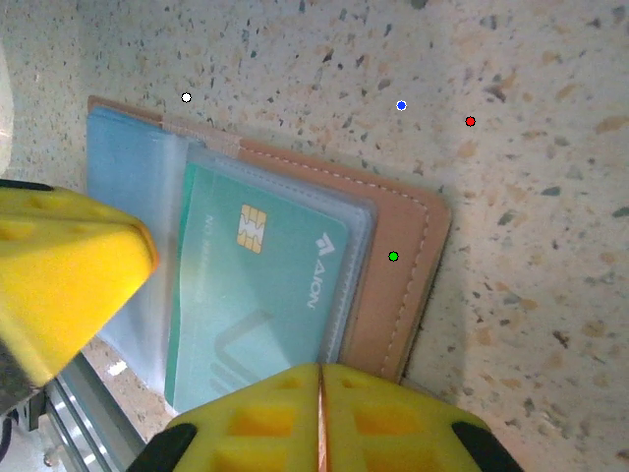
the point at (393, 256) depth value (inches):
3.2
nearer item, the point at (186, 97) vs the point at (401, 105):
point at (401, 105)
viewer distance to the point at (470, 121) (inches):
2.8
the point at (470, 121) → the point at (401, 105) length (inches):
0.6
